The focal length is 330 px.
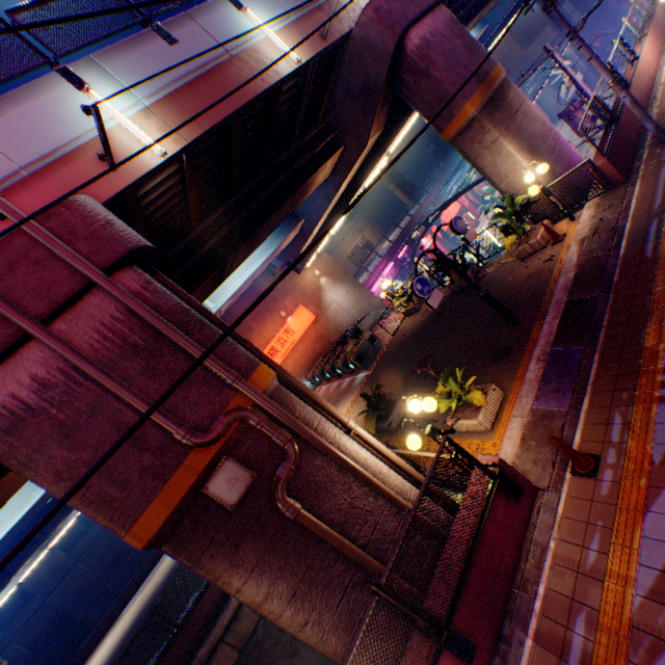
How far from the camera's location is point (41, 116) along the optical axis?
6.32m

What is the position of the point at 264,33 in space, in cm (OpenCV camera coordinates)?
(-184, -806, 898)

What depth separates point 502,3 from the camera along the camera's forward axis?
101 ft

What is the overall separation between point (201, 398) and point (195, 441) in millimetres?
707

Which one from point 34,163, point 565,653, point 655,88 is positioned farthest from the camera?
point 655,88

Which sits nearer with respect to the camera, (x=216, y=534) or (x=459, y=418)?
(x=216, y=534)

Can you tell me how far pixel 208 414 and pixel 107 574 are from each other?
45.3 meters

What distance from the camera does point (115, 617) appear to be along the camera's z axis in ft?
90.3

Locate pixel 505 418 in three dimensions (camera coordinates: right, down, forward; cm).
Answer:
(380, 188, 731)

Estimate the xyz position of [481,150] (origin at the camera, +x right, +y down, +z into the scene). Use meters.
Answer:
(5.21, -6.37, 11.62)

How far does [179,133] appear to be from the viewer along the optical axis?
7352 millimetres

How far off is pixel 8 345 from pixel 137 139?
483 cm

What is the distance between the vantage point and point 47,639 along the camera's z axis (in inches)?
1423

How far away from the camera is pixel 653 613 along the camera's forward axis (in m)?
3.78

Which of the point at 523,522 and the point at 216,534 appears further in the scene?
the point at 523,522

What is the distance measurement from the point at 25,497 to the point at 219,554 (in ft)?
36.5

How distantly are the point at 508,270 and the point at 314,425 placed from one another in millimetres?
9616

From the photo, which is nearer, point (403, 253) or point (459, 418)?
point (459, 418)

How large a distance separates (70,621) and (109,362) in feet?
171

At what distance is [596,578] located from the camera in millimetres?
4387

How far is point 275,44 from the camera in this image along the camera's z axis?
29.6 ft

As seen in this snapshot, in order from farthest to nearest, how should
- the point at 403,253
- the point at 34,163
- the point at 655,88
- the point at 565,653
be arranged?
the point at 403,253, the point at 655,88, the point at 34,163, the point at 565,653

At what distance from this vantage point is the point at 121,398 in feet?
16.6
